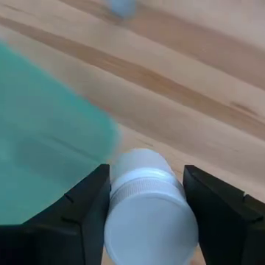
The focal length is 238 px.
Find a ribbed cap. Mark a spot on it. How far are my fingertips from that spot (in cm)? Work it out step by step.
Where the fingertips would meet: at (150, 173), depth ≈ 10.9 cm
Ribbed cap: at (142, 190), depth ≈ 8.1 cm
Forward = object depth − fingertip depth = 8.1 − 10.9 = -2.8 cm
Right of the fingertips ≈ -0.5 cm
Down from the fingertips ≈ 0.1 cm
Total distance = √(forward² + right² + down²) = √((-2.8)² + (-0.5)² + 0.1²) = 2.8 cm
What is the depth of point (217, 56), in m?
0.228
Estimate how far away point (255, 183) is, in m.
0.239
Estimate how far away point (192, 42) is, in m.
0.229
